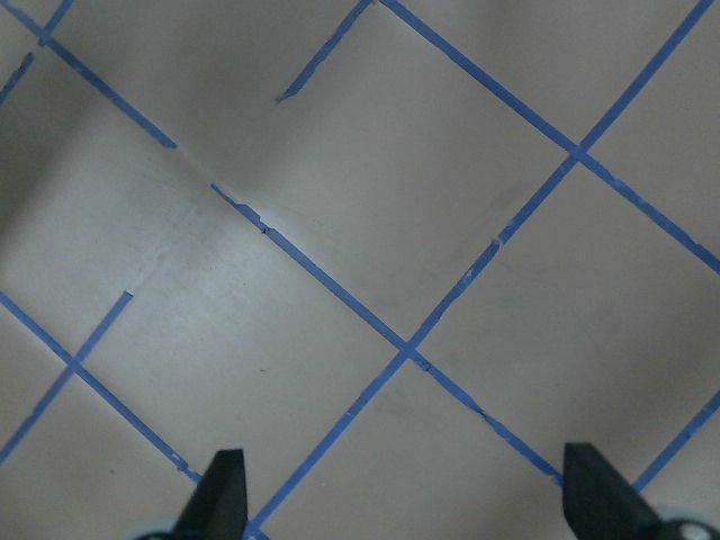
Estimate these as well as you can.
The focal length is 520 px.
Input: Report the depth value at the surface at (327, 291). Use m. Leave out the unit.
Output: 0.509
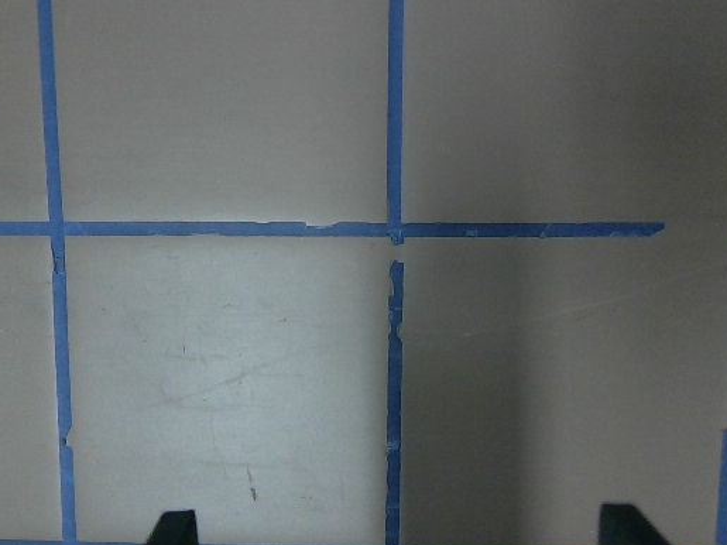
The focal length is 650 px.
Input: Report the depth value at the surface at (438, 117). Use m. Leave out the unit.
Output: 0.455
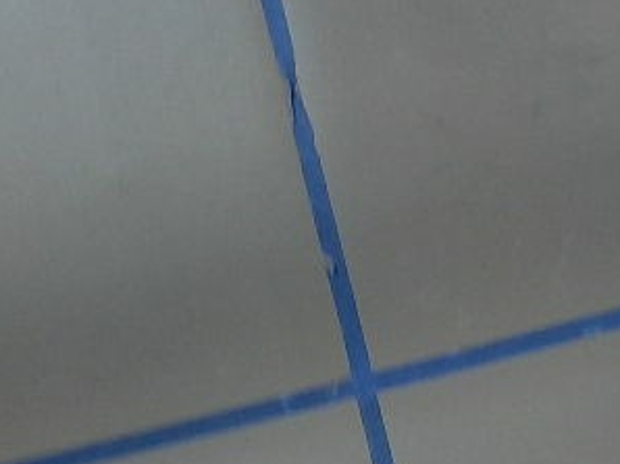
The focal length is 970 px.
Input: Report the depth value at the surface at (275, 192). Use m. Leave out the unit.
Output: 0.477
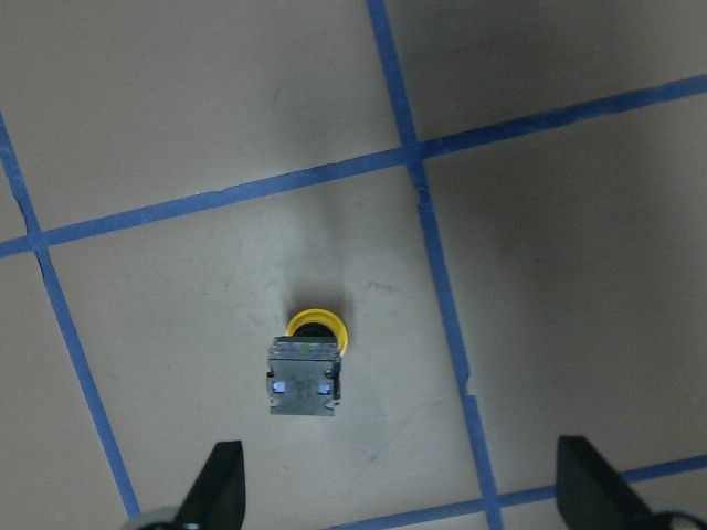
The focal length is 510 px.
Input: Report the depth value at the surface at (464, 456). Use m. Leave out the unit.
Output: 0.342
